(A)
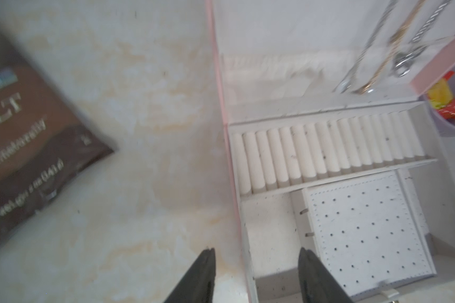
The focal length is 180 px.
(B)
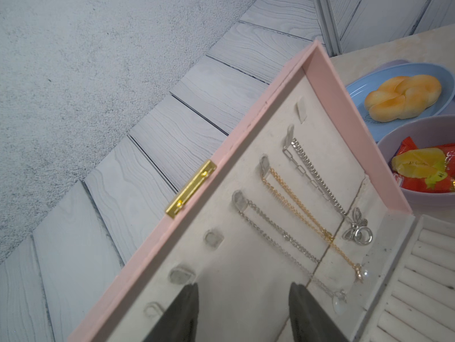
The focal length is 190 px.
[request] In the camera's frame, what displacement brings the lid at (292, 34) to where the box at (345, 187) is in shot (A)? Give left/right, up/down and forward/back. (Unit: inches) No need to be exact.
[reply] right: 3, down: 4, forward: 2
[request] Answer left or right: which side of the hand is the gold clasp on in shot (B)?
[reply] left
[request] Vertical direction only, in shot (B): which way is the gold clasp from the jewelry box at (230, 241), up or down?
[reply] up
